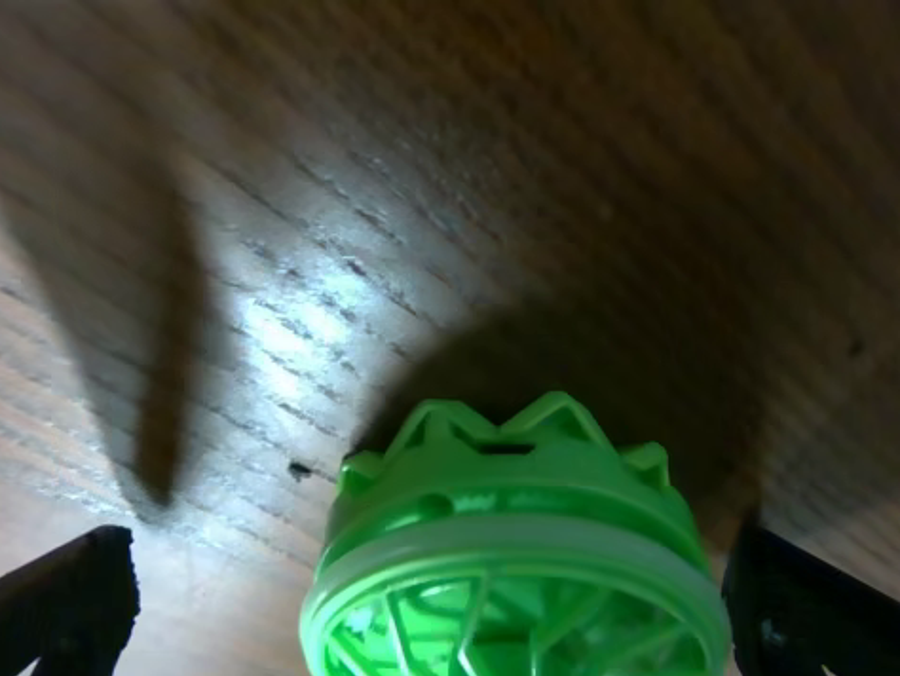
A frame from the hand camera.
For the green toy at (511, 570), what's the left/right correction for the gripper, in centimeters? Count right as positive.
1.0
What distance is the green toy at (511, 570) from the camera at, in centimeters?
6.1
